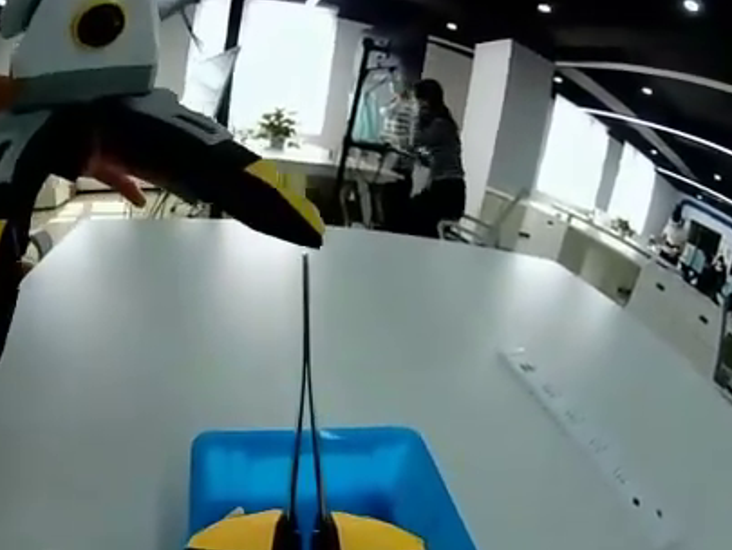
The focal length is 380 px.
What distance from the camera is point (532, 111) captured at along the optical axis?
3.689 metres

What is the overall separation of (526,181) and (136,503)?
4510mm

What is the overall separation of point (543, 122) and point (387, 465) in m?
4.530

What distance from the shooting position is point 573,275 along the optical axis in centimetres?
95.7

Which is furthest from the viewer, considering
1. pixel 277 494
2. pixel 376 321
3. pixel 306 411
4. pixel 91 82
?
pixel 376 321

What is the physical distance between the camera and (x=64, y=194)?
3.131m

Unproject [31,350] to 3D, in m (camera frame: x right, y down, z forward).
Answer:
(-0.297, 0.054, 0.240)

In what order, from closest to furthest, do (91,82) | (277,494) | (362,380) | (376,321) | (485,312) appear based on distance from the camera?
(91,82) → (277,494) → (362,380) → (376,321) → (485,312)

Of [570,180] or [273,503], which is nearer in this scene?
[273,503]

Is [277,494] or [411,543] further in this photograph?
[277,494]

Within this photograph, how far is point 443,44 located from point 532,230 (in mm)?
2525

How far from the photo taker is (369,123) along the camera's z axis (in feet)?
6.006

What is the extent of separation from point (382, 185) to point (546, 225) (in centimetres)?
151.9

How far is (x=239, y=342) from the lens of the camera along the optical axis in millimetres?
332

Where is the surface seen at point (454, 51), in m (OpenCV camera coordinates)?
(1.149, -2.737, 3.989)

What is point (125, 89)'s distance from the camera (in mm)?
149

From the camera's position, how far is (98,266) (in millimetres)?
417

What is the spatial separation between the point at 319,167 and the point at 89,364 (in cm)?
206.3

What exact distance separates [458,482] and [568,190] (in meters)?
5.265

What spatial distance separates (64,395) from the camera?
209 millimetres

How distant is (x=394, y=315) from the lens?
1.492 feet

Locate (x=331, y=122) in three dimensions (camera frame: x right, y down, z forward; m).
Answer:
(-0.322, -1.690, 3.954)

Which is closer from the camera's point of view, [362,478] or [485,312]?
[362,478]
